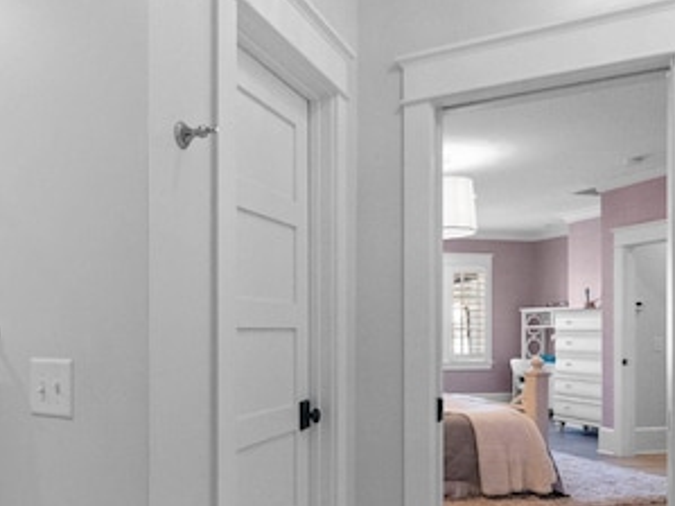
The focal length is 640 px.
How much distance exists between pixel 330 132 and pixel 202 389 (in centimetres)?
122

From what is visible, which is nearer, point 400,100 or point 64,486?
point 64,486

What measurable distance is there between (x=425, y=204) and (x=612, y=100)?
2823 mm

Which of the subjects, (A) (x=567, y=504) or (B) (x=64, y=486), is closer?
(B) (x=64, y=486)

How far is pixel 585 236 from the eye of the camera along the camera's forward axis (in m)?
8.73

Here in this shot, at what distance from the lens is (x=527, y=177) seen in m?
6.79

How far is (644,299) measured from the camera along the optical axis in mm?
7014

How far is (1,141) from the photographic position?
1425 millimetres

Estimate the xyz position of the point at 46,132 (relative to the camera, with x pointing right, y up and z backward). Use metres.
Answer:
(-0.65, 0.27, -1.38)

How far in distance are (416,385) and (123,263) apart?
1.41m

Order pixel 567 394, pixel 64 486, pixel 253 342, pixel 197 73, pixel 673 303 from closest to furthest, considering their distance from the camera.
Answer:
pixel 64 486
pixel 197 73
pixel 253 342
pixel 673 303
pixel 567 394

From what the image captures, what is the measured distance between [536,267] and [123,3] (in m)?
9.50

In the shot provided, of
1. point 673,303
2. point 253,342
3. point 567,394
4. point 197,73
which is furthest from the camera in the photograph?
point 567,394

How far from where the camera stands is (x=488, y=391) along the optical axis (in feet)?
32.0

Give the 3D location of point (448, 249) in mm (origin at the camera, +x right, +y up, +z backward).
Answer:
(1510, -19, -10054)

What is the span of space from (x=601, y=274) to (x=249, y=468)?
6.71 m

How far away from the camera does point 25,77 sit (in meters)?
1.42

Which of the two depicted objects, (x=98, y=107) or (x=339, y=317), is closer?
(x=98, y=107)

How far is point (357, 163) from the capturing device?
8.43ft

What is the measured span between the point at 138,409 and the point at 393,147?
5.24 ft

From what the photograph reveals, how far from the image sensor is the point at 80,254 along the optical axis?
4.32 ft

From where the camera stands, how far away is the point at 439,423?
2.41m

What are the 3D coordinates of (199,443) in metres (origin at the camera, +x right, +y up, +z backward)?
(-0.32, -0.44, -1.41)
